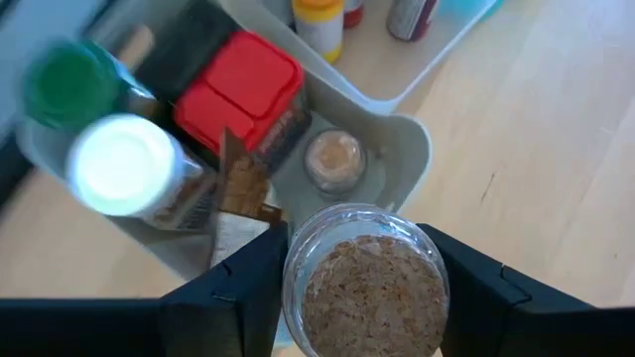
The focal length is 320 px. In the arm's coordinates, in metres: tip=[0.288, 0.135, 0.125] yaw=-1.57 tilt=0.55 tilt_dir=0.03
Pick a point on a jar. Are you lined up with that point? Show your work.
Jar: at (347, 221)
Going straight down, the gripper lands at: (350, 237)
Offset right in the picture ≈ -0.002 m
Offset up in the picture ≈ 0.003 m
Picture right, in the arm's axes = (cos(yaw), sin(yaw)) = (cos(-1.57), sin(-1.57)) = (0.001, -1.000)
Picture up, in the arm's axes = (-sin(yaw), cos(yaw)) = (1.000, 0.001)
Move = offset right × picture right + offset up × picture up = -0.002 × (0.001, -1.000) + 0.003 × (1.000, 0.001) = (0.003, 0.002) m
Target = tip + move = (0.288, 0.135) + (0.003, 0.002) = (0.291, 0.137) m
Length of the move = √(0.003² + 0.002²) = 0.004 m
Lined up (within 0.02 m)? 0.004 < 0.02, so yes
